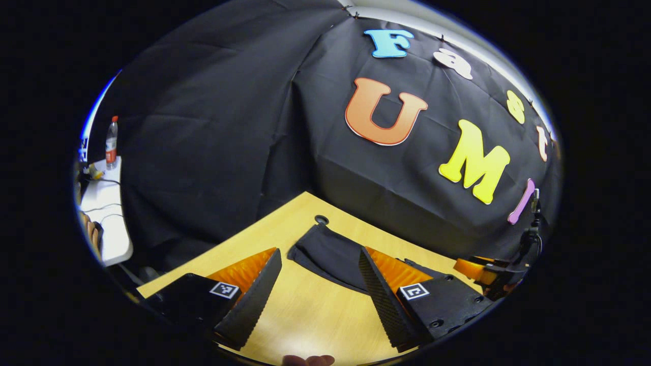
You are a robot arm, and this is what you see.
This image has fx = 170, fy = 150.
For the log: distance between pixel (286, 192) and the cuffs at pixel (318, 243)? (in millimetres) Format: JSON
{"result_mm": 400}

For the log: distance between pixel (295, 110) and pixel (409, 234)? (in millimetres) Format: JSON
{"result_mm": 792}

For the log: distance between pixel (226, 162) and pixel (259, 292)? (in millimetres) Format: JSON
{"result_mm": 649}

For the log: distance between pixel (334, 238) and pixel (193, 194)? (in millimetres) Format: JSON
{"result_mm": 626}

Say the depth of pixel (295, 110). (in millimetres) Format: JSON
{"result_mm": 622}

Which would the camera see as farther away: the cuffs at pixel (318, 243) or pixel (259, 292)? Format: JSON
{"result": "cuffs at pixel (318, 243)"}

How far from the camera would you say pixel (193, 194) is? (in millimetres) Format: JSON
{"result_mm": 545}

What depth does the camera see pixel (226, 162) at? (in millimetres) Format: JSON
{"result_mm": 584}

